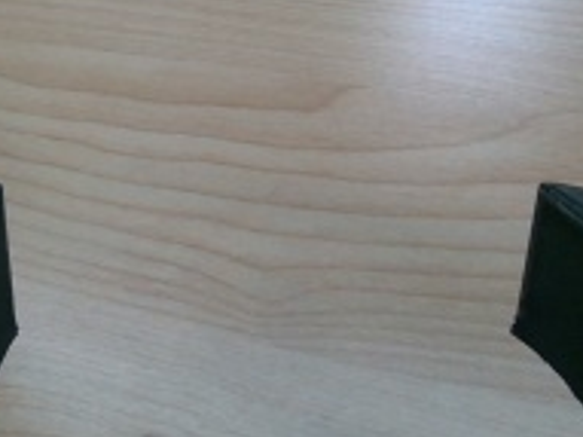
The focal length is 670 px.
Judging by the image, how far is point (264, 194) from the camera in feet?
0.569

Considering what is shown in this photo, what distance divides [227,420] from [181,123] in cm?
8.6

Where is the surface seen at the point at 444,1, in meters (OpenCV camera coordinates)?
(0.049, -0.071, 0.220)

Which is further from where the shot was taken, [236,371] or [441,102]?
[441,102]

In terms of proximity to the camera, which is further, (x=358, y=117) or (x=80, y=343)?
(x=358, y=117)

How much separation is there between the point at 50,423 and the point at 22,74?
0.113 meters

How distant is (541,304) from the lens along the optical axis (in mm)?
93

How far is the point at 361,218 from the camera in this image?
170 millimetres

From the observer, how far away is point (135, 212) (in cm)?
16.9

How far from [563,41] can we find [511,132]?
0.143ft

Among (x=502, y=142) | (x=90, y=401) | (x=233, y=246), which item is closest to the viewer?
(x=90, y=401)

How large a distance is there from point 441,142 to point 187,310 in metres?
0.083

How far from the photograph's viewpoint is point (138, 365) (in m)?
0.146

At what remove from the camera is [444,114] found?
0.191 meters

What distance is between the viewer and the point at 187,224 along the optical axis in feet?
0.550

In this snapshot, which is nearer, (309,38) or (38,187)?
(38,187)

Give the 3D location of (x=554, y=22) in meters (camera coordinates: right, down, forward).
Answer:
(0.081, -0.061, 0.214)

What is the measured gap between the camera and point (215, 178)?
17.6 cm

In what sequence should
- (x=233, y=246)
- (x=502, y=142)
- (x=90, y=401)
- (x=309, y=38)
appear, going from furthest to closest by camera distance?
(x=309, y=38), (x=502, y=142), (x=233, y=246), (x=90, y=401)

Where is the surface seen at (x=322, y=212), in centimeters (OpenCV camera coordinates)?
(0.7, -0.2, 17.1)

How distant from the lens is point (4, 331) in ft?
0.284

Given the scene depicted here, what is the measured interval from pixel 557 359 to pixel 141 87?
0.143m
